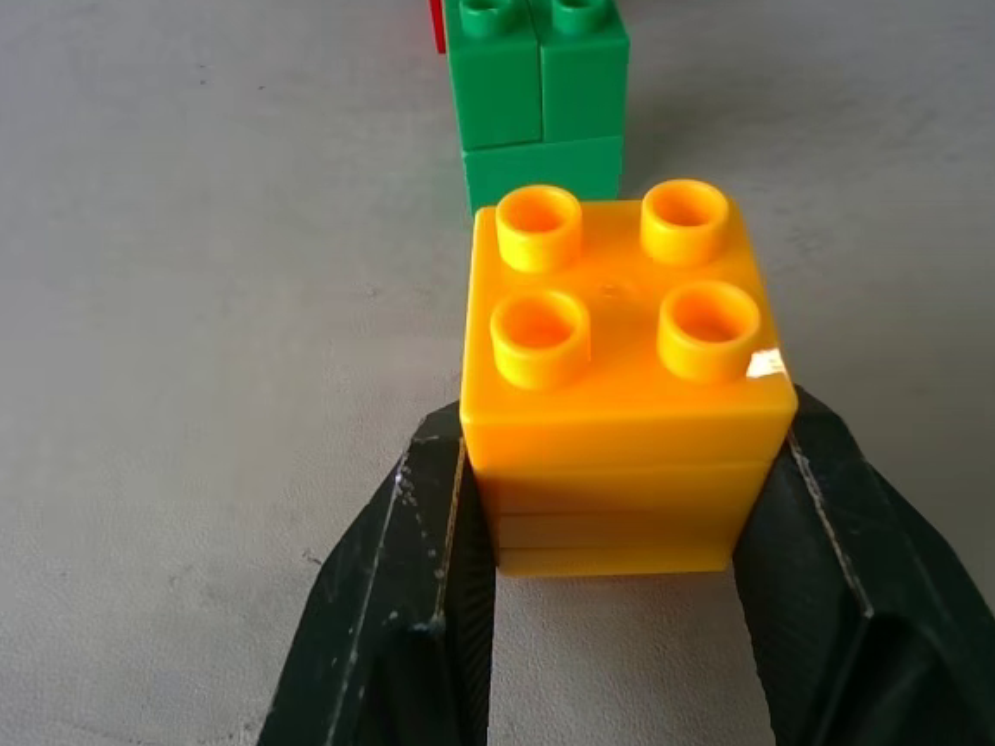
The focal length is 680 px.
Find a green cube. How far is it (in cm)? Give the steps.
Pixel: (486, 14)
Endpoints: (448, 54), (536, 43)
Size in pixels = √((536 − 448)² + (54 − 43)²) = 89 px
Actual size ≈ 1.5 cm
Depth = focal length × actual size ÷ size in pixels = 680 × 1.5 ÷ 89 = 11.5 cm
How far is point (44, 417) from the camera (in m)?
0.116
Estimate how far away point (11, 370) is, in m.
0.123
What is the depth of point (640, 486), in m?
0.075
